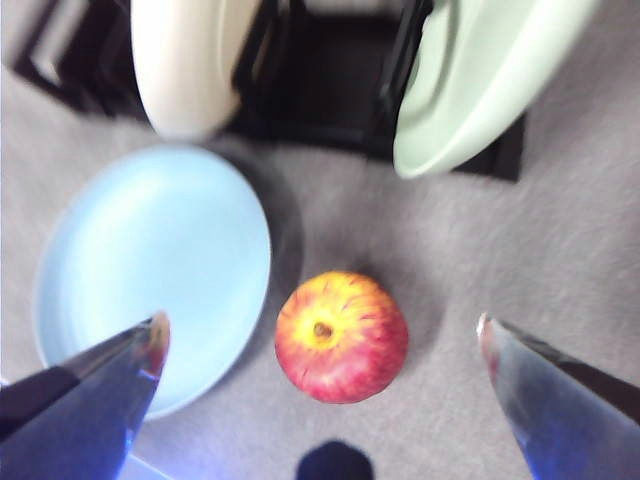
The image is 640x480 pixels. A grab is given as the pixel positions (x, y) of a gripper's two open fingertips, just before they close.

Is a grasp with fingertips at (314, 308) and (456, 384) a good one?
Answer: No

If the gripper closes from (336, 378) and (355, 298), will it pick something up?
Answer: No

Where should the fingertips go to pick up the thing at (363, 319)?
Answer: [[324, 418], [366, 262]]

